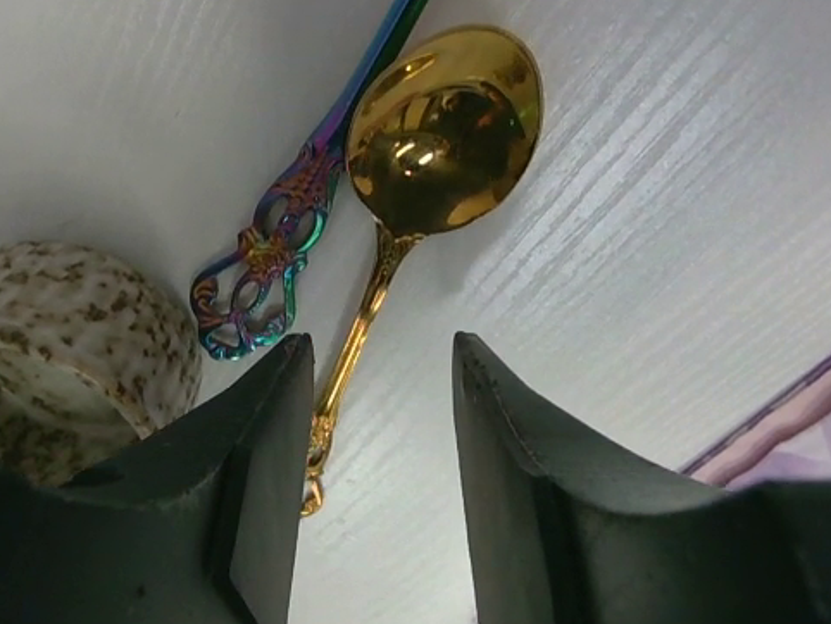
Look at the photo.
[request] Which of the speckled cup @ x=50, y=357 or the rainbow utensil @ x=242, y=323 would come nearer the other if slid leftward in the camera's view? Format: JSON
[reply] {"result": "the rainbow utensil"}
[request] From the wrist camera's view, which side of the speckled cup @ x=50, y=357 faces toward the gripper: right or left? Format: JSON
[reply] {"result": "right"}
[request] Suppose a tracker confused the two and placed the rainbow utensil @ x=242, y=323 at the gold spoon @ x=445, y=124's location. In the image, is its error toward the right or left? Format: JSON
[reply] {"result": "right"}
